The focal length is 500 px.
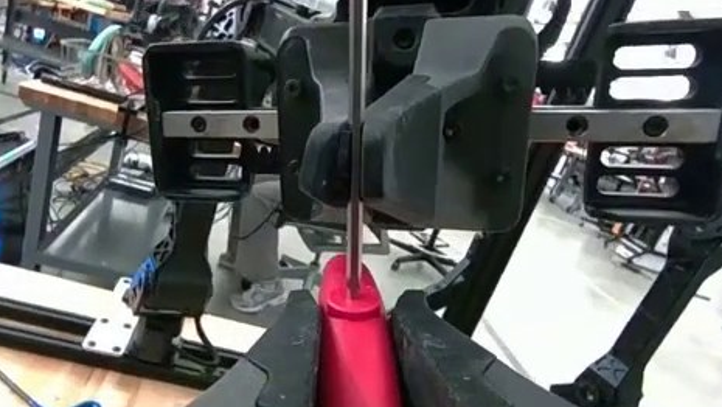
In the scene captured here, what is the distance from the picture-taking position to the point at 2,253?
1.774m

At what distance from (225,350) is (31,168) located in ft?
5.406

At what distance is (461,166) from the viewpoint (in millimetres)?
144

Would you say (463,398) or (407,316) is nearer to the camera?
(463,398)

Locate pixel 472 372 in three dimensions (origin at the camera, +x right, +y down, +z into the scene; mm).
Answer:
(15, 23, 70)

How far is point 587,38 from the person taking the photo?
554mm

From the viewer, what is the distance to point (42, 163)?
1.682 meters

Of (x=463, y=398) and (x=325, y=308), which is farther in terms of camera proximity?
(x=325, y=308)

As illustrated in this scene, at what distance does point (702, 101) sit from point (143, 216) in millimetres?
2709

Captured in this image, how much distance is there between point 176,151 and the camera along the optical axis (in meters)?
0.185

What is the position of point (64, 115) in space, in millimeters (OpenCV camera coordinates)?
(-997, -297, 1614)

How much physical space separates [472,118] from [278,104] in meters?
0.058

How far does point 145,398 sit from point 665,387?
3.480 m

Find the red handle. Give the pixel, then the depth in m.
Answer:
(356,376), 0.084 m

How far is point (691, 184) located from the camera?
15.9 cm

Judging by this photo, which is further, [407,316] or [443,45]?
[443,45]

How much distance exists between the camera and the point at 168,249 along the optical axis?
55.6 centimetres

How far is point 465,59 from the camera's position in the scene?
0.139 m
